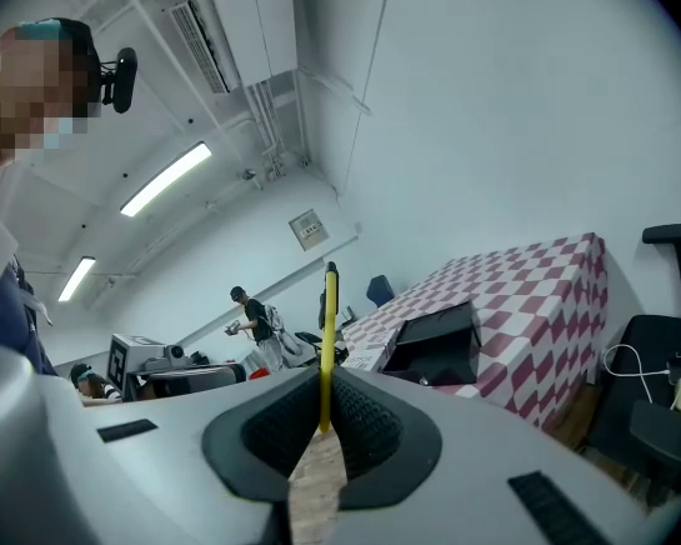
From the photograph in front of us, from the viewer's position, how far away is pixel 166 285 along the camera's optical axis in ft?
8.766

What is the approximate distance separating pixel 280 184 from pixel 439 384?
3408mm

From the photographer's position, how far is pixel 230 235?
2859 mm

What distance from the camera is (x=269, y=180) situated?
9.620ft

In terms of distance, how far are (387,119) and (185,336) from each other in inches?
164.01

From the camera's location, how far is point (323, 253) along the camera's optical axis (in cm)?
303.4

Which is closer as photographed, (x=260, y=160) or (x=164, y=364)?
(x=164, y=364)

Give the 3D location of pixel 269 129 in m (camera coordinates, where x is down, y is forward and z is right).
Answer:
(-1.833, 1.965, -0.879)

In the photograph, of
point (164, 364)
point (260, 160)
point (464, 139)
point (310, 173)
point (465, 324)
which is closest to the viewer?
point (164, 364)

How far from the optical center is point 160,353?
0.172m

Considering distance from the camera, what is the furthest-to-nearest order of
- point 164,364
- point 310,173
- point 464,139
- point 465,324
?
point 310,173 > point 464,139 > point 465,324 > point 164,364

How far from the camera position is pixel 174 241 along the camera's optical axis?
8.907 feet

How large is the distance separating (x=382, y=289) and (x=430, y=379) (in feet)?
6.559

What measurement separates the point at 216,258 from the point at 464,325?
3.415m

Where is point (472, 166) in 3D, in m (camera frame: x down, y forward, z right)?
(-0.537, 0.793, 0.684)

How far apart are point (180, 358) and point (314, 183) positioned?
10.921 feet

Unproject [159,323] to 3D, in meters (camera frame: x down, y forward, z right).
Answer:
(0.967, 2.614, -3.420)

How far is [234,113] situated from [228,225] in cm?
178.8

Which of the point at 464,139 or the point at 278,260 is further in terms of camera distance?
the point at 278,260

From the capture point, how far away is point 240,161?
207.5 cm

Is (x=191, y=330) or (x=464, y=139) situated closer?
(x=464, y=139)

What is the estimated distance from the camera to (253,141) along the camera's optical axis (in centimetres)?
217.0

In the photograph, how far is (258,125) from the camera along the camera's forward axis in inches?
72.32
